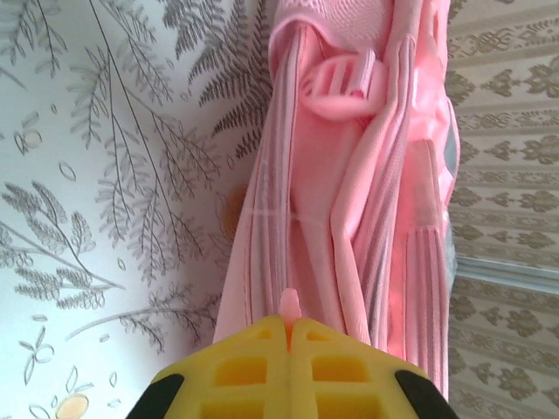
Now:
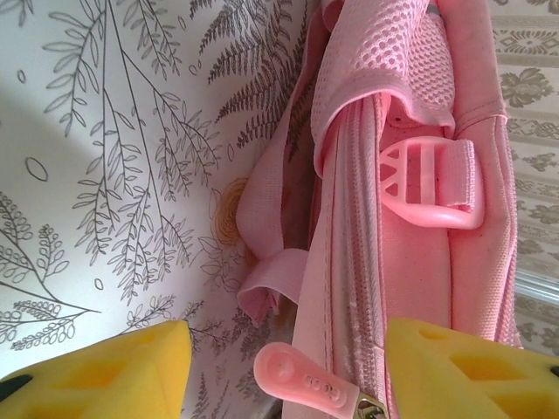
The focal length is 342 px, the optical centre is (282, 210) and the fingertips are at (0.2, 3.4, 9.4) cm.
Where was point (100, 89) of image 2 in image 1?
[109, 115]
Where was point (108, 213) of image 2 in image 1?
[124, 207]
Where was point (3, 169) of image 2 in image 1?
[45, 171]
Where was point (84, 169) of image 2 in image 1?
[102, 173]
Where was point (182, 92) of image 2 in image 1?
[177, 115]
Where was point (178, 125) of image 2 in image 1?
[177, 139]
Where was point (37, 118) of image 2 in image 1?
[66, 136]
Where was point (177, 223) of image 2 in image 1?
[186, 219]
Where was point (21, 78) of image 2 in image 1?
[54, 111]
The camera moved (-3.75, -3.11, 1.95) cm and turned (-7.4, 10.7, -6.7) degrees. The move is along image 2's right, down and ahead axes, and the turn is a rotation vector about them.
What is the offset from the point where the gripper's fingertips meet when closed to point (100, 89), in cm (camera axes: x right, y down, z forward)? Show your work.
Same point in image 1: (109, 115)
Lens distortion: small
With the camera's turn undone = (109, 115) rotated by (7.4, -10.7, 6.7) degrees = (25, 22)
Shift in x = 25 - 100 = -75 px
Pixels from centre = 25 - 282 = -257 px
Depth = (focal length × move right - pixels from centre × move ahead) / shift = (342 × (-3.75) - (-257) × 1.95) / (-75) = (-1282.5 - (-501.15)) / (-75) = -781.35 / (-75) = 10.4 cm
Right of the camera = (x - centre x) × depth / focal length = (100 - 282) × 10.4 / 342 = -5.5 cm
Down from the camera = (y - centre y) × depth / focal length = (89 - 210) × 10.4 / 342 = -3.7 cm
Offset = (right, down, depth) - fingertips = (-5.5, -3.7, 10.4) - (0.2, 3.4, 9.4) = (-5.7, -7.1, 1.0) cm
Between the fingers? no
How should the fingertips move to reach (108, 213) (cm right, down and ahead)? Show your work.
Same point in image 1: (124, 207)
Lens distortion: small
With the camera's turn undone = (124, 207) rotated by (7.4, -10.7, 6.7) degrees = (40, 135)
Shift in y = 135 - 213 = -78 px
Pixels from centre = 135 - 210 = -75 px
Depth = (focal length × move down - pixels from centre × move ahead) / shift = (342 × (-3.11) - (-75) × 1.95) / (-78) = (-1063.62 - (-146.25)) / (-78) = -917.37 / (-78) = 11.8 cm
Right of the camera = (x - centre x) × depth / focal length = (108 - 282) × 11.8 / 342 = -6.0 cm
Down from the camera = (y - centre y) × depth / focal length = (213 - 210) × 11.8 / 342 = 0.1 cm
Offset = (right, down, depth) - fingertips = (-6.0, 0.1, 11.8) - (0.2, 3.4, 9.4) = (-6.2, -3.3, 2.4) cm
Between the fingers? no
